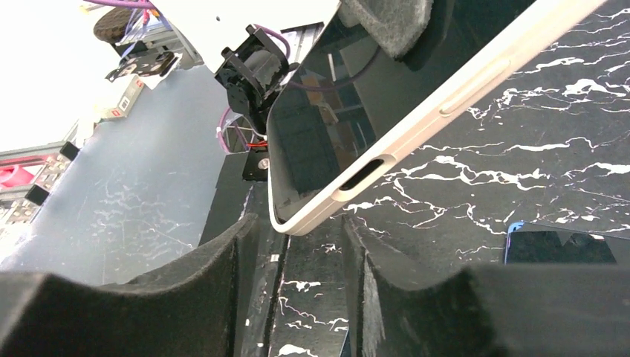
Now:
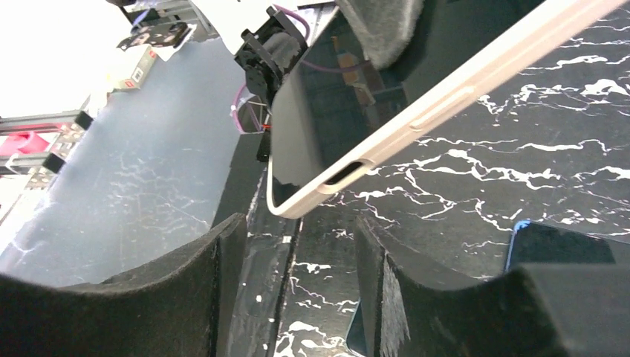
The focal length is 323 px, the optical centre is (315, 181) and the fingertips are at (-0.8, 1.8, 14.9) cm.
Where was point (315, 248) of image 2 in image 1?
[304, 265]
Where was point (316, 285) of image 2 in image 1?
[306, 304]
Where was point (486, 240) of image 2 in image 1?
[481, 245]
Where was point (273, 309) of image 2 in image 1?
[262, 333]
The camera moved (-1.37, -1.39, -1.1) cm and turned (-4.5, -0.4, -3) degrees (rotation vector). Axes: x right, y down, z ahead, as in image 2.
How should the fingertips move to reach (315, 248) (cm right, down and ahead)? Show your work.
Match in image 1: (304, 265)
Lens distortion: small
With the camera's turn undone = (304, 265) rotated by (4.5, 0.4, 3) degrees = (303, 238)
Parallax in x = 303 - 315 = -12 px
Pixels from centre = 303 - 315 = -12 px
Depth = (focal length * move right - pixels from centre * move ahead) / parallax = (323 * (-1.37) - (-12) * (-1.1)) / (-12) = (-442.51 - 13.2) / (-12) = -455.71 / (-12) = 38.0 cm
Right of the camera = (x - centre x) * depth / focal length = (315 - 315) * 38.0 / 323 = 0.0 cm
Down from the camera = (y - centre y) * depth / focal length = (248 - 181) * 38.0 / 323 = 7.9 cm
Offset = (right, down, depth) - fingertips = (0.0, 7.9, 38.0) - (-0.8, 1.8, 14.9) = (0.8, 6.1, 23.1) cm
If I closed now, would that point be between the fingertips? no
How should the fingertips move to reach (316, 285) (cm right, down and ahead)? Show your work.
Match in image 1: (306, 304)
Lens distortion: small
With the camera's turn undone = (306, 304) rotated by (4.5, 0.4, 3) degrees = (303, 275)
Parallax in x = 303 - 316 = -13 px
Pixels from centre = 303 - 315 = -12 px
Depth = (focal length * move right - pixels from centre * move ahead) / parallax = (323 * (-1.37) - (-12) * (-1.1)) / (-13) = (-442.51 - 13.2) / (-13) = -455.71 / (-13) = 35.1 cm
Right of the camera = (x - centre x) * depth / focal length = (316 - 315) * 35.1 / 323 = 0.1 cm
Down from the camera = (y - centre y) * depth / focal length = (285 - 181) * 35.1 / 323 = 11.3 cm
Offset = (right, down, depth) - fingertips = (0.1, 11.3, 35.1) - (-0.8, 1.8, 14.9) = (0.9, 9.5, 20.2) cm
If I closed now, would that point be between the fingertips? no
